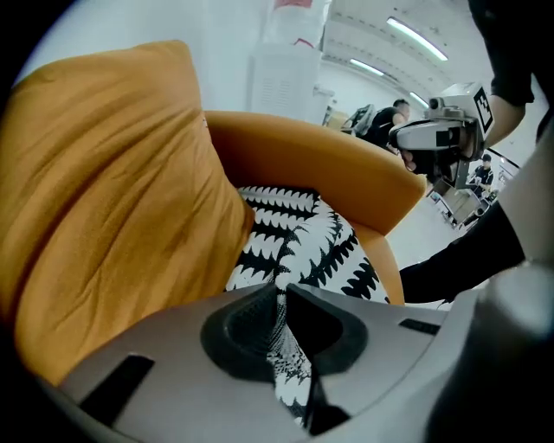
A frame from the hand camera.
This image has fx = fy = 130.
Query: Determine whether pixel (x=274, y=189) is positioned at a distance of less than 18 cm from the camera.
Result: nope
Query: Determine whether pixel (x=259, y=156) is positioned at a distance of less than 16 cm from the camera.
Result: nope
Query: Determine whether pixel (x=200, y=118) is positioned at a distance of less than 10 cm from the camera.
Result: nope
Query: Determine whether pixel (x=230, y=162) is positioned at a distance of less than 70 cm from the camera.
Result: yep
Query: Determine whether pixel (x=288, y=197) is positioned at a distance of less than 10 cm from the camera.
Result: nope
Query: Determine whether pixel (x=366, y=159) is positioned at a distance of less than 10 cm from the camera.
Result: nope
